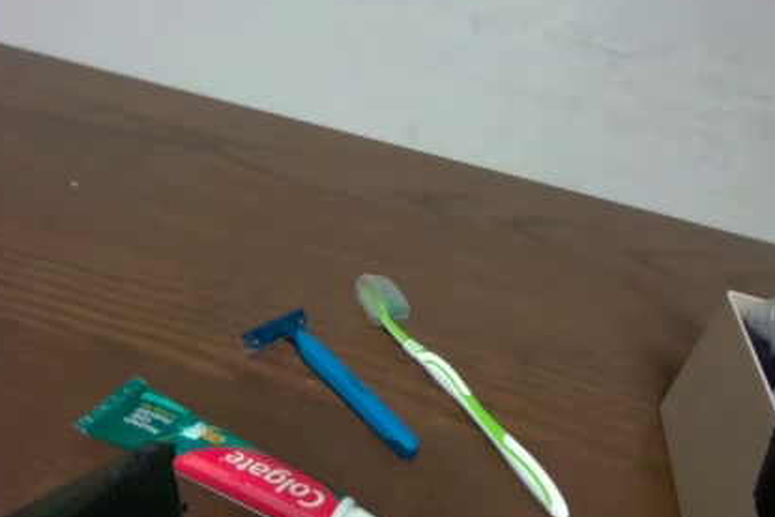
**Question:** In this picture, how far from the camera is the red toothpaste tube at (236,474) in mm?
**Answer:** 255 millimeters

**Question:** How deep is the blue razor at (337,383) relative to the fingertips, in the gripper's pointing direction in mm?
**Answer:** 186 millimeters

**Question:** Determine whether the green toothbrush at (463,398) is within 400 millimeters of the end-effector fingertips.
**Answer:** yes

**Question:** Operator question: how far should I jog the arm left/right and up/down to center on the red toothpaste tube at (236,474) in mm?
**Answer:** left 93 millimeters; down 123 millimeters

**Question:** For the next grasp on the blue razor at (337,383), shift left or shift right?
**Answer:** left

